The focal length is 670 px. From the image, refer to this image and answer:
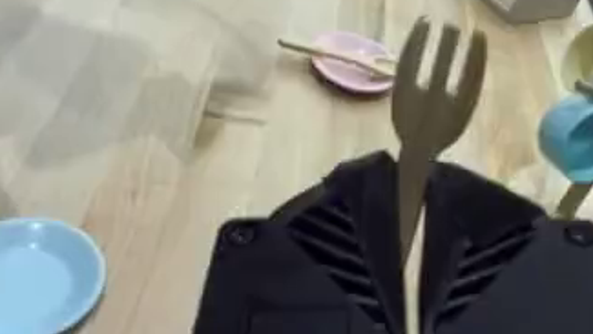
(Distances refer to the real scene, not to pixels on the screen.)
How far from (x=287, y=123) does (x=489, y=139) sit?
0.571 feet

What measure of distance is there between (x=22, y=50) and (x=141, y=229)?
18.3cm

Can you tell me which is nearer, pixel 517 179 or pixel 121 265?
pixel 121 265

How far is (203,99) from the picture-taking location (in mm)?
516

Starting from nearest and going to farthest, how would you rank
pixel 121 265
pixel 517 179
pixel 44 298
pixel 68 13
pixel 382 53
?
pixel 44 298 < pixel 121 265 < pixel 517 179 < pixel 68 13 < pixel 382 53

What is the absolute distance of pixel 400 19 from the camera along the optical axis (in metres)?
0.660

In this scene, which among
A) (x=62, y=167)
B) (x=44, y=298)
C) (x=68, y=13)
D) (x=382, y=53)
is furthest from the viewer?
(x=382, y=53)

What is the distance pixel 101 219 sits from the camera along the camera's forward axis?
0.424 meters

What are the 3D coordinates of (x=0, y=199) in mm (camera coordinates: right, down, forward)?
(-168, 19, 422)

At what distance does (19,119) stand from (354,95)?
0.804 ft

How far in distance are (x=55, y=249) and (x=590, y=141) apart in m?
0.329

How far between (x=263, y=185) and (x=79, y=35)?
7.69 inches

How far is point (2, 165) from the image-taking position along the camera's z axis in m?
0.439

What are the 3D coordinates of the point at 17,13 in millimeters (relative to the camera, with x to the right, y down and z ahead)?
(-208, -117, 543)

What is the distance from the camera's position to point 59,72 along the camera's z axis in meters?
0.507

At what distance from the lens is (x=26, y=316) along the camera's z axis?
36.8 centimetres

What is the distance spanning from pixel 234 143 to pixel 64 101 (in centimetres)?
11.6

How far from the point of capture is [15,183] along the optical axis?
432mm

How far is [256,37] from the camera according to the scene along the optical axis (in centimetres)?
58.8

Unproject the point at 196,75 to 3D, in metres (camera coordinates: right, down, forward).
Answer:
(-0.076, -0.071, 0.536)

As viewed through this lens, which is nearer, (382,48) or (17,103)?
(17,103)

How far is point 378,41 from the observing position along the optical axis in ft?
2.050

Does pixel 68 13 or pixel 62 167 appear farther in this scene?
pixel 68 13
